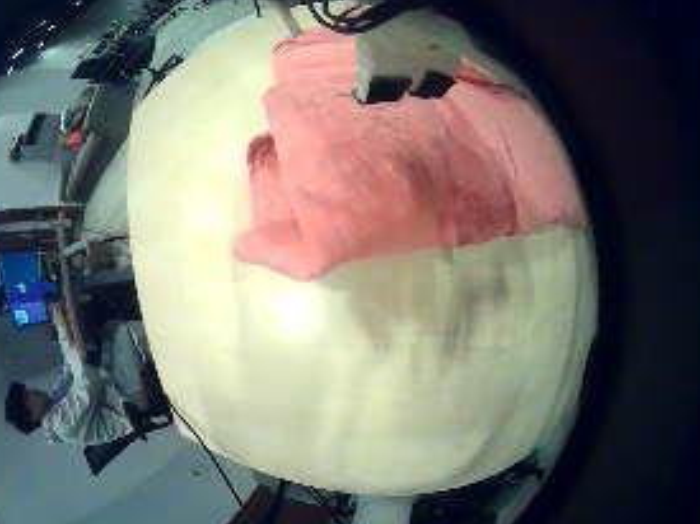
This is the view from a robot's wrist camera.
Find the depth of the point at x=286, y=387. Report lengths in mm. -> 169
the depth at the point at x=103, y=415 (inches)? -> 5.8
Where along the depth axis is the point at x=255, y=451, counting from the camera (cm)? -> 17.3
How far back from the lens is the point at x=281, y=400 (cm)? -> 16.9
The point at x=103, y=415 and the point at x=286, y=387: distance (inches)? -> 44.3
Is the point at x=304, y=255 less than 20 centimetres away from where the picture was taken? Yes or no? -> Yes
